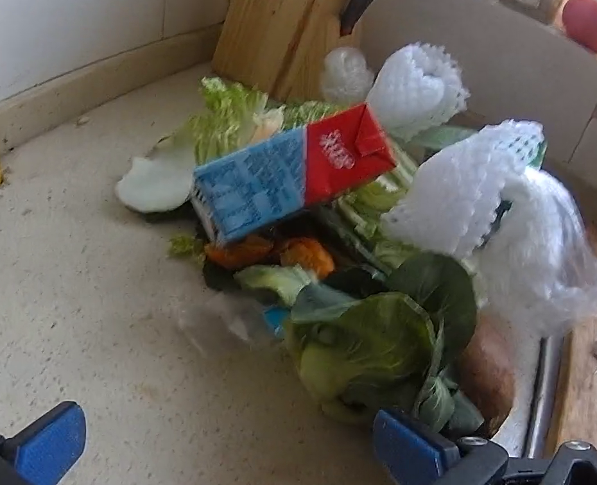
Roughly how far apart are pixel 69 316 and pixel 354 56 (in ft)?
1.09

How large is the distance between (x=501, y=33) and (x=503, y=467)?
0.47 metres

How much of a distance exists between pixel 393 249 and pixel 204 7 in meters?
0.39

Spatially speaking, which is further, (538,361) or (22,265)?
(538,361)

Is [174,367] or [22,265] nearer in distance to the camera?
[174,367]

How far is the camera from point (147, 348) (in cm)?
23.2

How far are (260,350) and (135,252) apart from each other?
10.0 cm

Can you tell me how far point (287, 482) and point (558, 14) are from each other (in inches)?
20.80

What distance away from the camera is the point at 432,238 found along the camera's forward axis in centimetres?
28.0

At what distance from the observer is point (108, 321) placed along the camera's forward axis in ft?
0.78

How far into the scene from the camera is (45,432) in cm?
9.4

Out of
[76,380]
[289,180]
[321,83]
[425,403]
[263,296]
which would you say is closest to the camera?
[425,403]

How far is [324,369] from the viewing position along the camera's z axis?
201 millimetres

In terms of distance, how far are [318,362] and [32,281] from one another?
0.17 metres

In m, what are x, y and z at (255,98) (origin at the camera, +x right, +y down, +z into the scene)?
(-0.027, -0.098, 0.317)

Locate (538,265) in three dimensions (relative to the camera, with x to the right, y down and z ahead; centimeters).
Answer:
(15.2, 1.0, 27.7)

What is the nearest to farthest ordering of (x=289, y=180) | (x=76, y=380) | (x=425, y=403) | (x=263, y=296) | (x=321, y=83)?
(x=425, y=403)
(x=76, y=380)
(x=289, y=180)
(x=263, y=296)
(x=321, y=83)

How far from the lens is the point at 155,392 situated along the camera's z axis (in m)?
0.21

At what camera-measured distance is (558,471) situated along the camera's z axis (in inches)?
3.09

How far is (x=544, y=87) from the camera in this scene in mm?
441

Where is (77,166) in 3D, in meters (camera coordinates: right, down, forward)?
(-0.166, -0.062, 0.337)

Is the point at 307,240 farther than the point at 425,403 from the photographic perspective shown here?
Yes

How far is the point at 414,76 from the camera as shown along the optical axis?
33.2cm
